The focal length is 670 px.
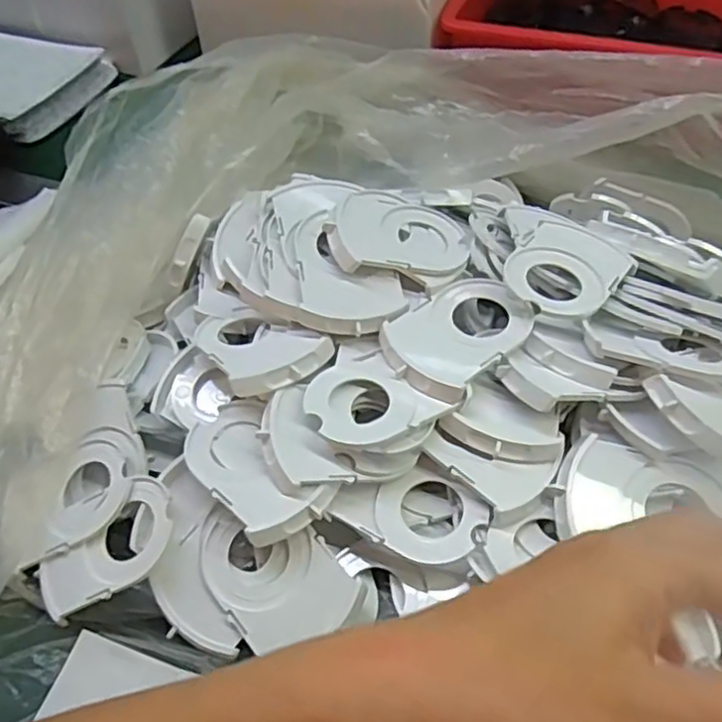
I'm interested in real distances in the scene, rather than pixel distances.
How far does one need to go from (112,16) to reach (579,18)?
0.455 meters

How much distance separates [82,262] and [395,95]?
26.6 centimetres

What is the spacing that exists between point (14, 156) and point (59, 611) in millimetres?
471

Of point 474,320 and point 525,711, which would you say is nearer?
point 525,711

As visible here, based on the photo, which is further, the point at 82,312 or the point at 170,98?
the point at 170,98

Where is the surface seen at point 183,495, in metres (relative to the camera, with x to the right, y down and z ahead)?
(-0.089, 0.068, 0.340)

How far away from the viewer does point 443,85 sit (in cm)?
50.3

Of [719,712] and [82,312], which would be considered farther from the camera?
[82,312]

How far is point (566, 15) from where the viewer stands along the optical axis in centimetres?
63.5

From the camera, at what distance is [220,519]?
13.06 inches

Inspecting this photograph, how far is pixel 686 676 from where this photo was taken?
0.173 metres

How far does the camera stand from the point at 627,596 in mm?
189

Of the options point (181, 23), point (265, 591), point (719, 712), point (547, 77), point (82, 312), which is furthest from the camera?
point (181, 23)

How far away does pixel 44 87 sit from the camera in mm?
650

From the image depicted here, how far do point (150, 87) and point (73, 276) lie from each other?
149 mm

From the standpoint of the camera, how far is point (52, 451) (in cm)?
34.7

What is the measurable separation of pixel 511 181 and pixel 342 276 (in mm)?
230

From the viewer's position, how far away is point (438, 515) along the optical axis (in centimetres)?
33.6

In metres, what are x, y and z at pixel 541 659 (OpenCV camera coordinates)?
(0.048, 0.079, 0.178)

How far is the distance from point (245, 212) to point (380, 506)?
0.206 m

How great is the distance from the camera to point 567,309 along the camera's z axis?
342 mm

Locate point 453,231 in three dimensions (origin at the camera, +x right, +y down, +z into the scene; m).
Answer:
(0.054, -0.076, 0.394)

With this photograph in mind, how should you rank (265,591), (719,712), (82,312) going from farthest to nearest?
1. (82,312)
2. (265,591)
3. (719,712)
